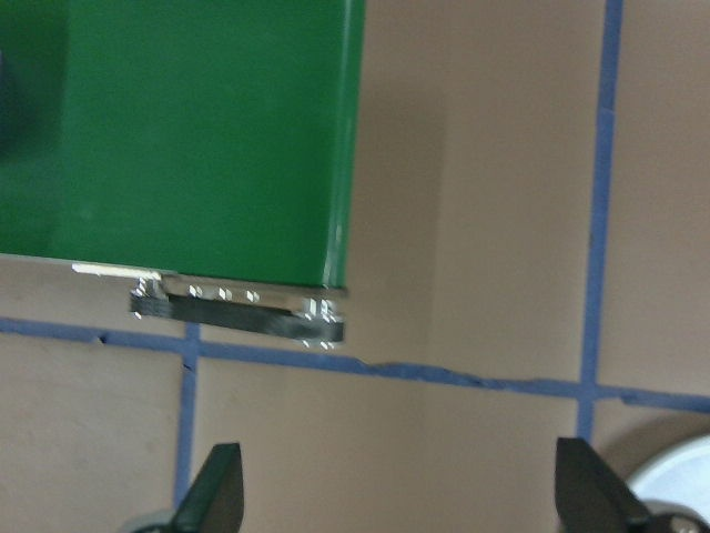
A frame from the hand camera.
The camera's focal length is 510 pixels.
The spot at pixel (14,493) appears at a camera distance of 13.2 in.
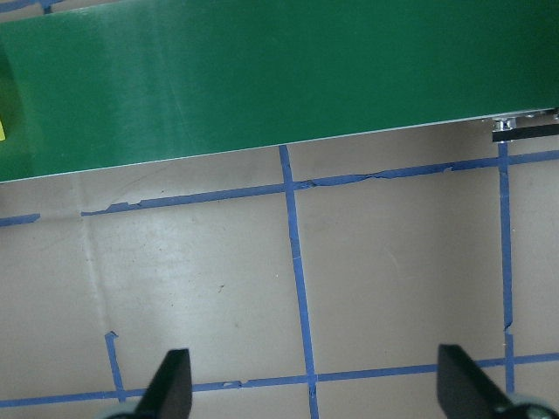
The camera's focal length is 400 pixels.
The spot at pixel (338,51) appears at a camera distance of 14.7 in.
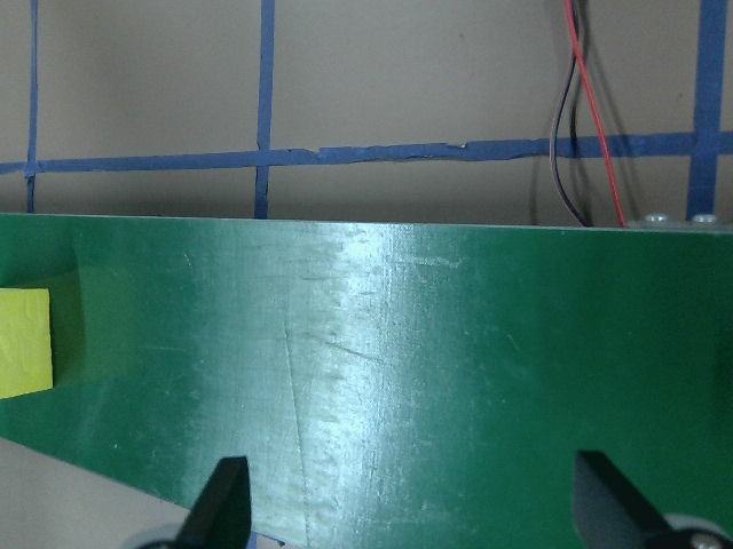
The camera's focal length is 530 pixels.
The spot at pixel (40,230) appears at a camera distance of 12.9 in.
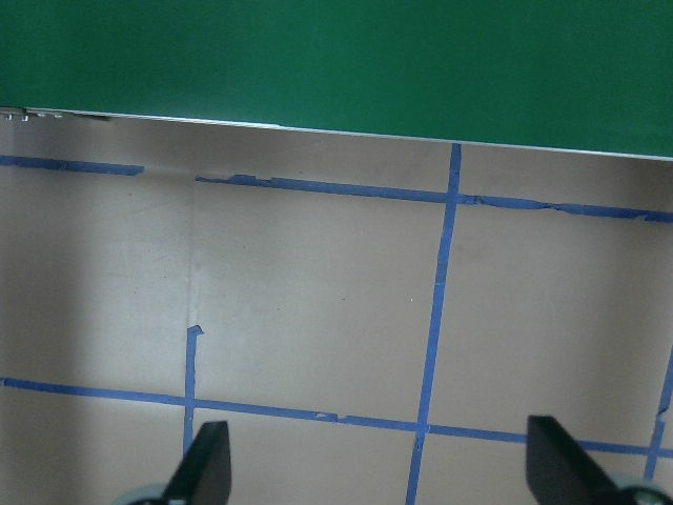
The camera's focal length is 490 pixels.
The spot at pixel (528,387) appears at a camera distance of 19.4 in.
